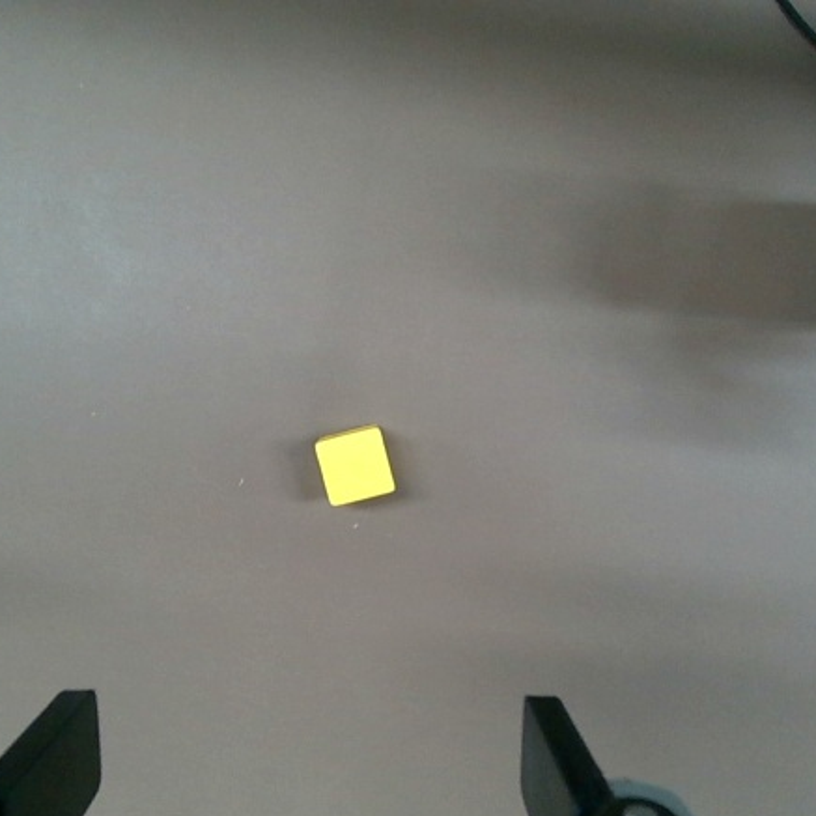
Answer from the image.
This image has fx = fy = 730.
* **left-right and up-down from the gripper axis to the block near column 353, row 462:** Right by 0.006 metres and up by 0.008 metres.
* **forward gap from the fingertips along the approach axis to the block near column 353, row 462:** 0.378 metres.
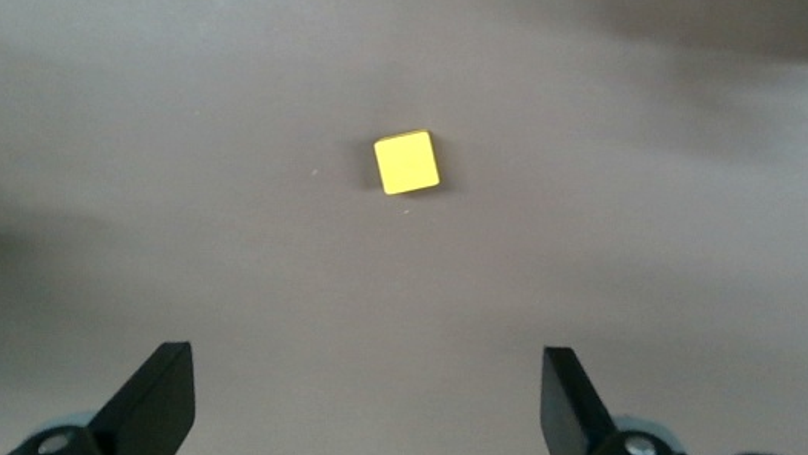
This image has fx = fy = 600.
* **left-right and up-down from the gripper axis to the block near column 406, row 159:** Right by 0.009 metres and up by 0.003 metres.
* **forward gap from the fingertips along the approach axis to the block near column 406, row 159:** 0.380 metres.
